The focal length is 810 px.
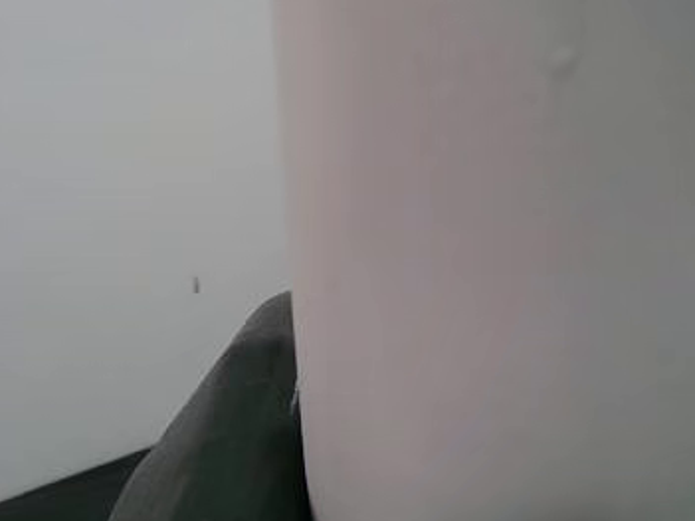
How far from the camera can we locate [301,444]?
2.49 inches

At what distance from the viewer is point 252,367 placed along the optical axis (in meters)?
0.069

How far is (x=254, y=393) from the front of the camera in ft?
0.217

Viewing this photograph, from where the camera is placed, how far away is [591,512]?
5.3 centimetres

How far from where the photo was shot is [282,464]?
0.199 feet

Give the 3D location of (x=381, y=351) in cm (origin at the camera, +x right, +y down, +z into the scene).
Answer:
(0.2, 0.6, 5.3)

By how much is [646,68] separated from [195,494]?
42 millimetres

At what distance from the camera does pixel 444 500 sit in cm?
5.4

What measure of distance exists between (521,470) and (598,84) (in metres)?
0.026

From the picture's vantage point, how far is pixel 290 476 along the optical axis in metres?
0.061

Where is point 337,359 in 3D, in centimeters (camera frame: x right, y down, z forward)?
(-0.1, 0.7, 5.5)

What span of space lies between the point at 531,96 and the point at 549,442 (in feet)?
0.075

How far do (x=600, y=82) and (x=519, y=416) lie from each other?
2.2cm

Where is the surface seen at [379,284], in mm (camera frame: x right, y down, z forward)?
(2, 2, 53)

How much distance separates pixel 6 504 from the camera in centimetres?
51.1

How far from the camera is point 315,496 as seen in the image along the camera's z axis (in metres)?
0.061

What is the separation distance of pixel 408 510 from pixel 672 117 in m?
0.032
